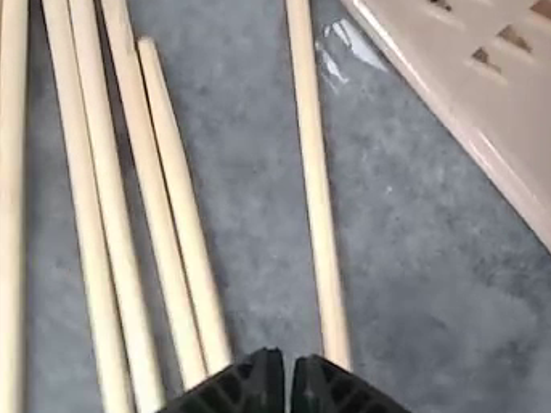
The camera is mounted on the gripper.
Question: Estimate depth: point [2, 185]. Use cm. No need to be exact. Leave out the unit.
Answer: 18

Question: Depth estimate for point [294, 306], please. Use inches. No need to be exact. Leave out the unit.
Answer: 7

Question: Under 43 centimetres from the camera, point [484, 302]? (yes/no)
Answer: yes

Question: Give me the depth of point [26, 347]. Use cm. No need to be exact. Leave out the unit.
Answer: 18

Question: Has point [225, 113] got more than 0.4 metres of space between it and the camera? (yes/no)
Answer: no

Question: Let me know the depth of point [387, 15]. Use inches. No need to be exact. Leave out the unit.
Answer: 7

